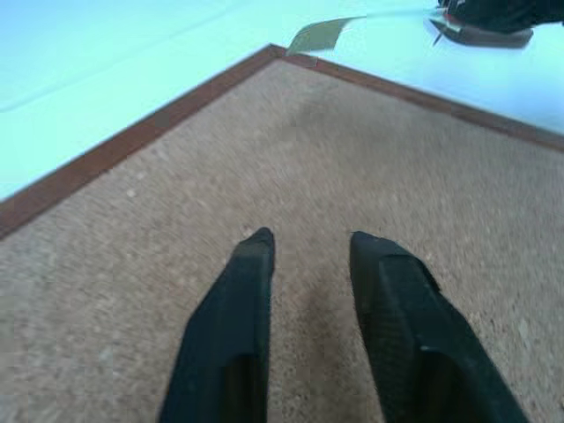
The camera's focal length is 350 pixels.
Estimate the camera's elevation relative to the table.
11.3cm
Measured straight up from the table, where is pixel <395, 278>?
5.5cm
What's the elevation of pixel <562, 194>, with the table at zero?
0.0cm
